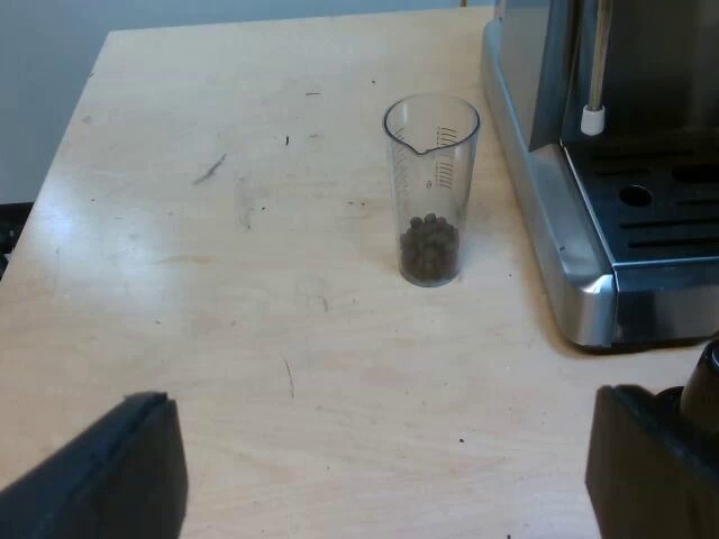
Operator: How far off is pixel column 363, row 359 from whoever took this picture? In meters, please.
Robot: 0.400
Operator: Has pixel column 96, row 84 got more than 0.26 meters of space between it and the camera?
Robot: yes
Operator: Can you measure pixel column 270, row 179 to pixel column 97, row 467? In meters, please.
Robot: 0.442
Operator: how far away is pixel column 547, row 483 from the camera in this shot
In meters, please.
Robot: 0.344
